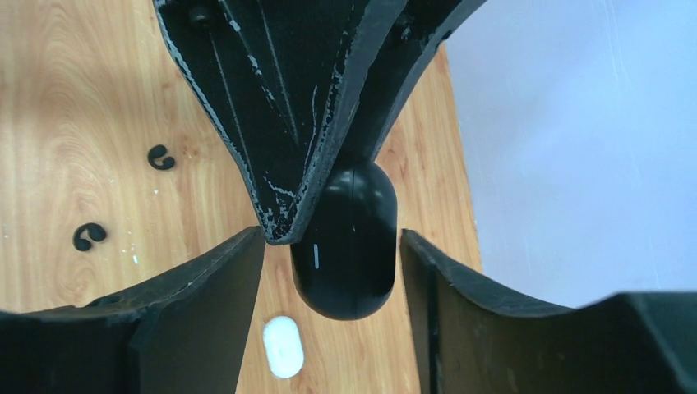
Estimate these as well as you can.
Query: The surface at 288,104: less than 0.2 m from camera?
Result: yes
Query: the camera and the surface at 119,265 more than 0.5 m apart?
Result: no
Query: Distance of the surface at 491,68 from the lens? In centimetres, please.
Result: Approximately 54.1 cm.
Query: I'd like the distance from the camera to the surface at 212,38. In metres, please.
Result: 0.101 m.
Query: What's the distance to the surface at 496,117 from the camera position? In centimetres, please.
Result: About 54.1 cm from the camera.
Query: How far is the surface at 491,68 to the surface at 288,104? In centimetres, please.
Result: About 53.0 cm apart.
